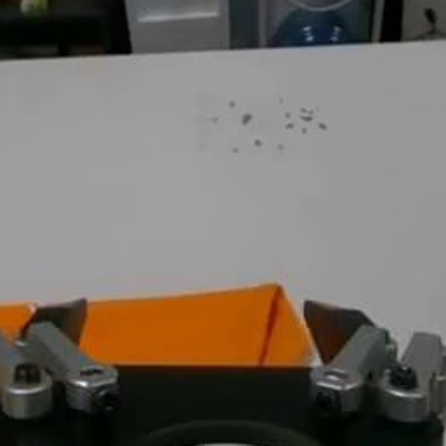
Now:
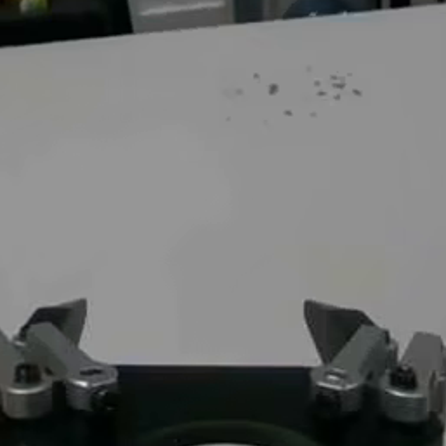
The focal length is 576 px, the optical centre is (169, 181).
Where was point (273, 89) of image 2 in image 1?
[247, 119]
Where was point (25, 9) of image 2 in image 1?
[25, 9]
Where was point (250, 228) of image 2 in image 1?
[214, 252]
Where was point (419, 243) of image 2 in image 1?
[361, 274]
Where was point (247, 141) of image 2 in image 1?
[219, 168]
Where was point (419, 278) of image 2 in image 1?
[357, 306]
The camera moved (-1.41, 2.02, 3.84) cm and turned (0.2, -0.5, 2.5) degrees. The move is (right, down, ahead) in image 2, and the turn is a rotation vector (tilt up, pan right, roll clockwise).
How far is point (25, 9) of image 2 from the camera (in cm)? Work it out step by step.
Same point in image 1: (25, 9)
Lens distortion: small
Without the rotation = (25, 9) rotated by (-0.2, 0.5, -2.5) degrees = (23, 18)
Parallax in y = 18 - 9 = 9 px, too small to triangulate
Depth ≈ 173.6 cm
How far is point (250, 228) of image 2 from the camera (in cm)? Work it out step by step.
Same point in image 1: (214, 252)
Lens distortion: small
Without the rotation = (214, 252) rotated by (-0.2, 0.5, -2.5) degrees = (222, 252)
Parallax in x = 222 - 250 = -28 px
Pixels from centre = 222 - 169 = 53 px
Depth = (focal length × move right - pixels from centre × move ahead) / parallax = (576 × (-1.41) - 53 × 3.84) / (-28) = (-812.16 - 203.52) / (-28) = -1015.68 / (-28) = 36.3 cm
